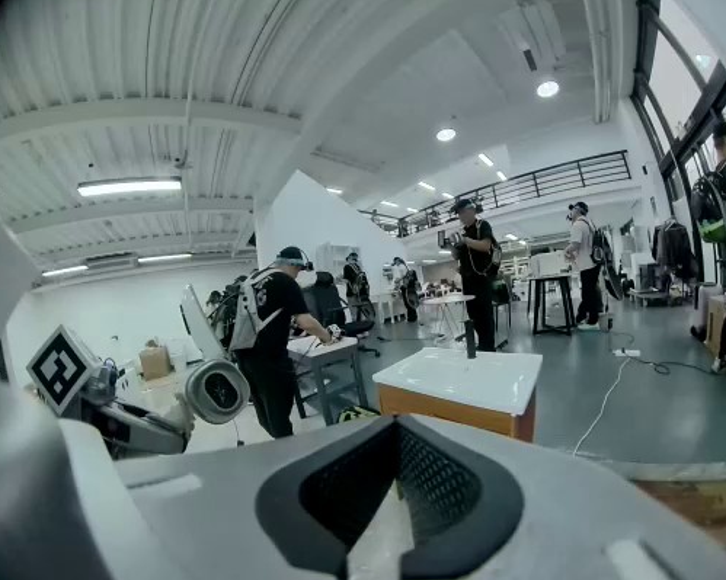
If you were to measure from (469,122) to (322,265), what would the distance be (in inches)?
233.60

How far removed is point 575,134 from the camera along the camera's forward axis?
11.240 feet

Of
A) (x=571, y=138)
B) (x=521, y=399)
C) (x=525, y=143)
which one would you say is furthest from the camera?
(x=525, y=143)

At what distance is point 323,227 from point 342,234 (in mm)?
476

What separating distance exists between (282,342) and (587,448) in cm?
176.7

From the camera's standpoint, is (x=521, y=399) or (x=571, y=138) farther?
(x=571, y=138)

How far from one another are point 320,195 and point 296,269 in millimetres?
3451

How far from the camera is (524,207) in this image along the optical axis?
460.4 centimetres

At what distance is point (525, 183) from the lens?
4.768 meters

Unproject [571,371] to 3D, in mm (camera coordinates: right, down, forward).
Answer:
(1608, 624, 1182)

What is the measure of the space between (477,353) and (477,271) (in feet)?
4.090

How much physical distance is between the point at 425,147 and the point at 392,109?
1.923m

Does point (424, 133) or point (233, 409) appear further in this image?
point (424, 133)

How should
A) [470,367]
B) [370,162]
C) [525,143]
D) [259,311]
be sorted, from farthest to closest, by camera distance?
[370,162]
[525,143]
[259,311]
[470,367]

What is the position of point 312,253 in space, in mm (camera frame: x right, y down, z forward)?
(-916, -652, 3962)

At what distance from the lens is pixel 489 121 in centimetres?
478.5

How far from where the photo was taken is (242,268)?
17.984 ft

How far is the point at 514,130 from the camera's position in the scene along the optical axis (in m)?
4.466

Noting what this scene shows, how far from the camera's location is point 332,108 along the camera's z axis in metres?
1.538

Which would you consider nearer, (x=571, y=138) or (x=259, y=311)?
(x=259, y=311)

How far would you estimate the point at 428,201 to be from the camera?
7888 millimetres

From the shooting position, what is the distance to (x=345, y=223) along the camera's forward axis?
479.3 centimetres

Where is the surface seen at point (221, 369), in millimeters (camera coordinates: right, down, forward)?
(-158, 84, 219)
